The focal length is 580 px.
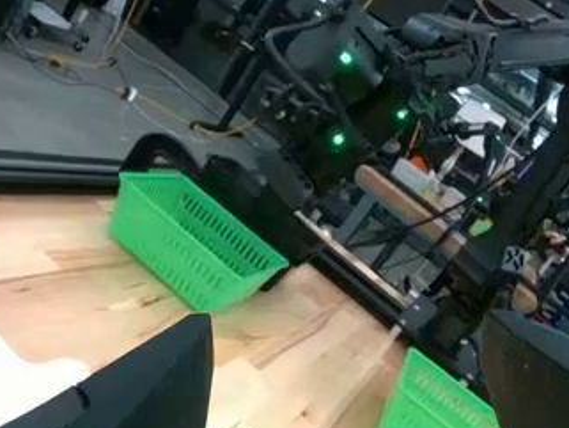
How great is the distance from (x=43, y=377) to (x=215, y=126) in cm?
439.7

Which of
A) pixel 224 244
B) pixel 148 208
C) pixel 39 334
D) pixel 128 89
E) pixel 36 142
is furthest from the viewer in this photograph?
pixel 128 89

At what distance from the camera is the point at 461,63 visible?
52.2cm

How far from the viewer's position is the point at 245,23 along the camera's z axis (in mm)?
4421

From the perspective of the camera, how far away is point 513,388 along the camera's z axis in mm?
91

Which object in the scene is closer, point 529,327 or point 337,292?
point 529,327

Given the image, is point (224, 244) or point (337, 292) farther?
point (337, 292)

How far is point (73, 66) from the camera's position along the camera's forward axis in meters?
3.792

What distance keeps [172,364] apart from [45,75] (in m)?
3.833

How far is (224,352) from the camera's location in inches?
18.91

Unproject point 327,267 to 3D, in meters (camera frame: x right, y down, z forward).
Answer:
(0.061, 0.077, 0.823)

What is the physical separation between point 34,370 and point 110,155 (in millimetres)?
2950

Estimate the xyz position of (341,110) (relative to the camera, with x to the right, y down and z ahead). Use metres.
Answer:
(0.052, -0.093, 0.525)

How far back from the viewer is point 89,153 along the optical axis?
2.925m

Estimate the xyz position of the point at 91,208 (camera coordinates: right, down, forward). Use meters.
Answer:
(-0.185, -0.005, 0.555)

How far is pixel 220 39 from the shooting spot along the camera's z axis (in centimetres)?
448.3

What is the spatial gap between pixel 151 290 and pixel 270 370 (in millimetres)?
125

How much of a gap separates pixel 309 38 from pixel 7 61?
3.333m

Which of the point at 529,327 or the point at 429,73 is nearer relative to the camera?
the point at 529,327

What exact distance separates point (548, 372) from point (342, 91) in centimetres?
45.1

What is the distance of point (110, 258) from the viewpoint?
498 mm

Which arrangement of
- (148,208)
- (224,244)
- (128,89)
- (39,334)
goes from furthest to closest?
(128,89) → (224,244) → (148,208) → (39,334)

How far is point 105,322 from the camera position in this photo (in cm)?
41.9
